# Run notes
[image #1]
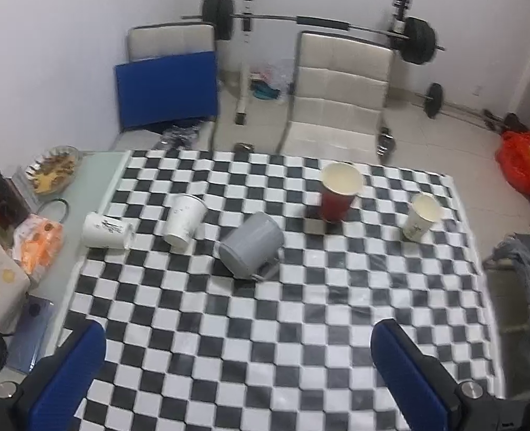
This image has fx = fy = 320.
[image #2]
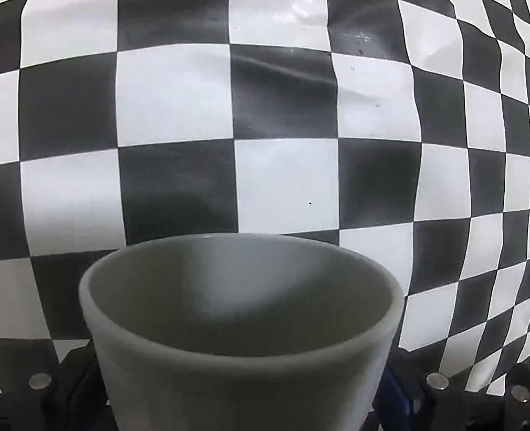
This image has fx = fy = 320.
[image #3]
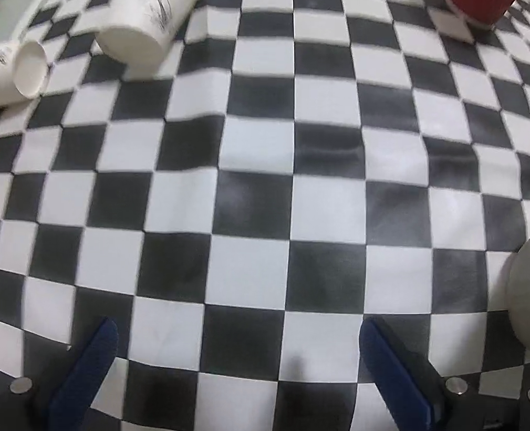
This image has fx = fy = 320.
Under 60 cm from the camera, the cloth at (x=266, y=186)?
yes
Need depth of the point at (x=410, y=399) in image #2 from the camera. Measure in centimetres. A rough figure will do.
7
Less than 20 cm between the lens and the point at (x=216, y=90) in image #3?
no
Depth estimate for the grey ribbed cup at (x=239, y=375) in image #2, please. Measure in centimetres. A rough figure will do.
5
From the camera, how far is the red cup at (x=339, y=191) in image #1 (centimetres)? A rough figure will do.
62
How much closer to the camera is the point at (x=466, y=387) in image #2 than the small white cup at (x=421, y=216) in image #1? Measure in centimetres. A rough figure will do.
42
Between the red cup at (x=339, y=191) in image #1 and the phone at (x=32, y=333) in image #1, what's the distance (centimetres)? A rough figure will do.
68
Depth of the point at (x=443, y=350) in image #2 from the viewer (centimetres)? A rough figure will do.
18
